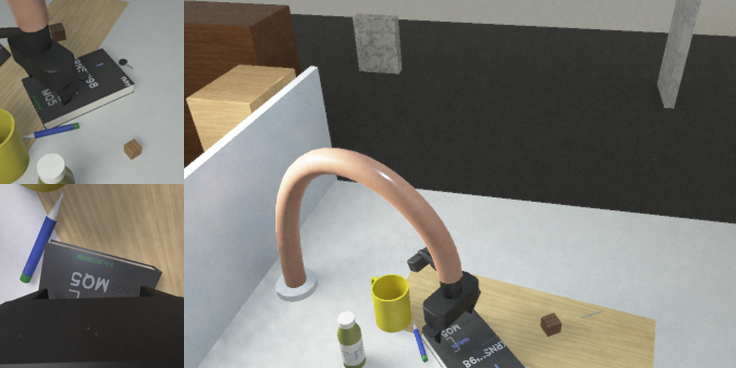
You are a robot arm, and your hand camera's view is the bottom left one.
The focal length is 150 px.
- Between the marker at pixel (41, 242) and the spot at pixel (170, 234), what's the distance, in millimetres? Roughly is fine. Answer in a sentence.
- The marker at pixel (41, 242) and the spot at pixel (170, 234) sit about 141 millimetres from each other.
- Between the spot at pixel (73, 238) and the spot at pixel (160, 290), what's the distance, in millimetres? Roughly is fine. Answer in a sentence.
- The spot at pixel (73, 238) and the spot at pixel (160, 290) sit about 126 millimetres from each other.
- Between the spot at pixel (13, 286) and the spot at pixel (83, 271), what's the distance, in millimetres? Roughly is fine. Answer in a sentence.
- The spot at pixel (13, 286) and the spot at pixel (83, 271) sit about 93 millimetres from each other.
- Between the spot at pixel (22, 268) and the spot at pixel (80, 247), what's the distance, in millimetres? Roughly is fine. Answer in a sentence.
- The spot at pixel (22, 268) and the spot at pixel (80, 247) sit about 72 millimetres from each other.
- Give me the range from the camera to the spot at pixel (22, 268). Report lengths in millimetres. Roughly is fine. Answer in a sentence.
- The distance from the camera to the spot at pixel (22, 268) is 170 millimetres.
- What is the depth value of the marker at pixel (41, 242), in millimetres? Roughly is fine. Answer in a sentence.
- Judging by eye, the marker at pixel (41, 242) is 149 millimetres from the camera.
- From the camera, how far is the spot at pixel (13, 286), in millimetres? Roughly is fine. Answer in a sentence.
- The distance between the camera and the spot at pixel (13, 286) comes out to 178 millimetres.
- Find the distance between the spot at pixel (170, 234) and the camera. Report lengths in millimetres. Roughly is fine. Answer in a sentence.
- The spot at pixel (170, 234) sits 161 millimetres from the camera.
